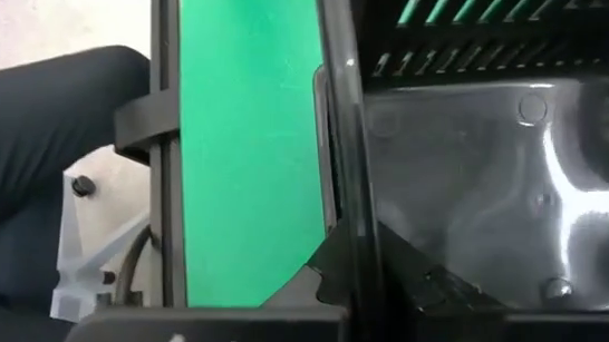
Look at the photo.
<question>Which sits in front relative to the camera, the spot at 167,169 or the spot at 414,228?</question>
<answer>spot at 414,228</answer>
<question>Now determine: the spot at 237,59 or the spot at 407,171, which is farther from the camera?</question>
<answer>spot at 237,59</answer>
<question>what is distance of the spot at 273,16 to the camera
(Unit: mm) No need to be exact.</question>
<answer>215</answer>
